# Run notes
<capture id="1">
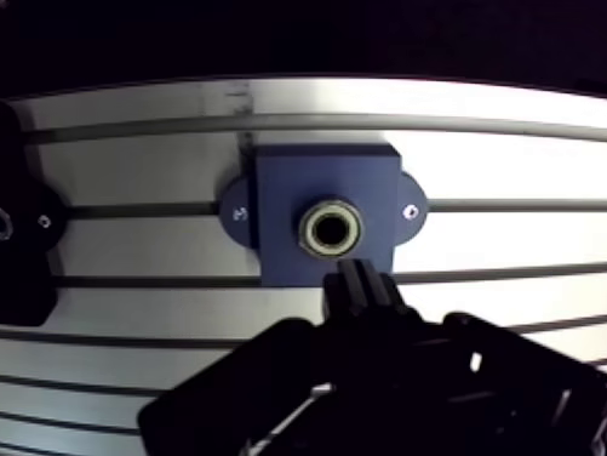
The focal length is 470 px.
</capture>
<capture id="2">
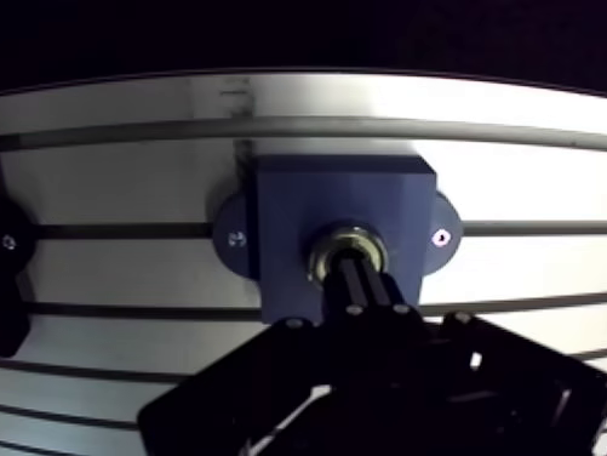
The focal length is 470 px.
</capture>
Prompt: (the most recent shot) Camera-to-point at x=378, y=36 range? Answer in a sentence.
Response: The distance from the camera to the point at x=378, y=36 is 7.4 in.

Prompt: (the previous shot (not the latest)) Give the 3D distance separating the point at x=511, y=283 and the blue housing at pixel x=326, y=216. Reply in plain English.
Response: Straight-line distance, the point at x=511, y=283 to the blue housing at pixel x=326, y=216: 6.1 in.

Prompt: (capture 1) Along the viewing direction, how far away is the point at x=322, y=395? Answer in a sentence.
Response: Seen from the camera, the point at x=322, y=395 lies at a depth of 4.1 in.

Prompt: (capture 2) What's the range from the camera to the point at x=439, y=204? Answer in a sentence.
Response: In camera coordinates, the point at x=439, y=204 has a depth of 8.3 in.

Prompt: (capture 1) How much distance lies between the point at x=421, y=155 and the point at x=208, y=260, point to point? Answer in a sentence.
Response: The estimated distance from the point at x=208, y=260 to the point at x=421, y=155 is 5.5 in.

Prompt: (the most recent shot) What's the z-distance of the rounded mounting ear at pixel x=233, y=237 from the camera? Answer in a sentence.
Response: The depth of the rounded mounting ear at pixel x=233, y=237 is 8.3 in.

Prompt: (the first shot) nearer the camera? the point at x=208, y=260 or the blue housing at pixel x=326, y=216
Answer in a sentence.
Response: Between the blue housing at pixel x=326, y=216 and the point at x=208, y=260, the nearer to the camera turns out to be the blue housing at pixel x=326, y=216.

